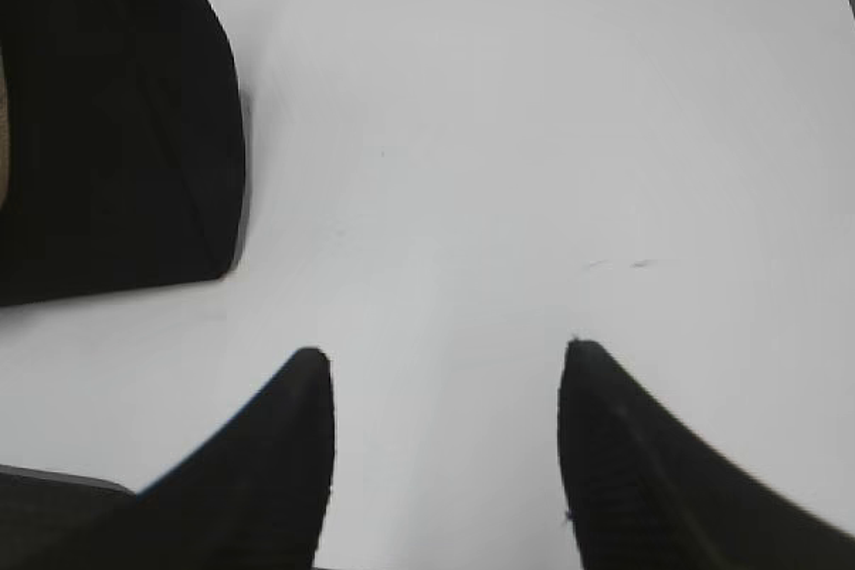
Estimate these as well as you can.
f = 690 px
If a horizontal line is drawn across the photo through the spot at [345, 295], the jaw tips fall below it.
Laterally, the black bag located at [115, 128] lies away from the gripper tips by 13.2 centimetres left.
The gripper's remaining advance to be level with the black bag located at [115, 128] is 18.5 centimetres.
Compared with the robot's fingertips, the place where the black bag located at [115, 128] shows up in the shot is higher.
